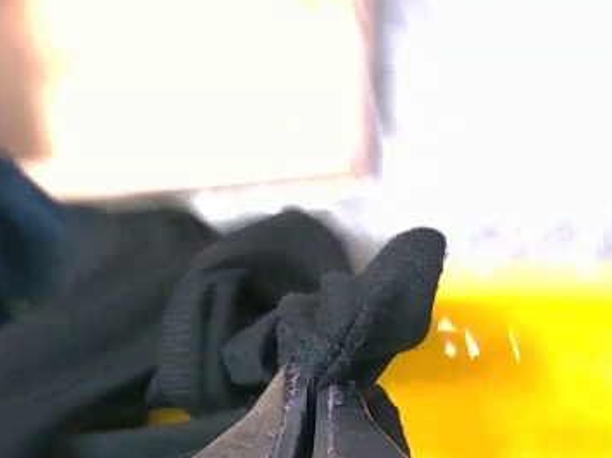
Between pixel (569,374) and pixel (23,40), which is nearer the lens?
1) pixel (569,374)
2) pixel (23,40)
1
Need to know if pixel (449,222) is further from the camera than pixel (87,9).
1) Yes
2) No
2
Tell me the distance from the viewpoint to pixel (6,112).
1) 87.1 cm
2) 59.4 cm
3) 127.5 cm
2
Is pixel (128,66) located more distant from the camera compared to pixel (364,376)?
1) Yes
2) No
1
